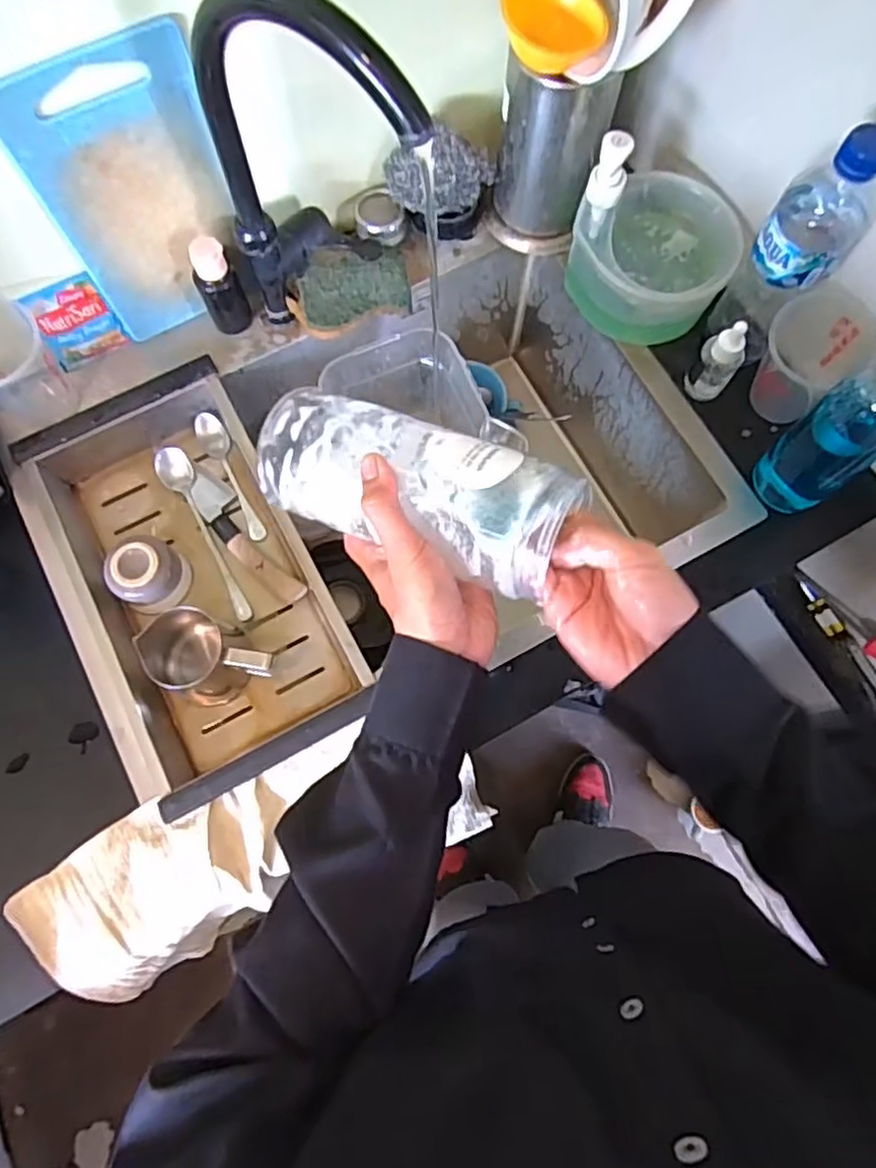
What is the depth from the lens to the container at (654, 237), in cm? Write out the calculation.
Edge pixels: (588, 176), (735, 273)
Actual span parallel to the image plane ~ 15.7 cm
Span in the image = sqrt((735 - 588)**2 + (273 - 176)**2) = 176 px
Focal length ~ 680 px
Distance from the camera = focal length * actual span / span in the image = 680 * 15.7 / 176 = 60.7 cm
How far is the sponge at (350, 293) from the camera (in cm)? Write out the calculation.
Edge pixels: (288, 297), (412, 296)
Actual span parallel to the image plane ~ 12.0 cm
Span in the image = sqrt((412 - 288)**2 + (297 - 296)**2) = 124 px
Distance from the camera = focal length * actual span / span in the image = 680 * 12.0 / 124 = 65.8 cm
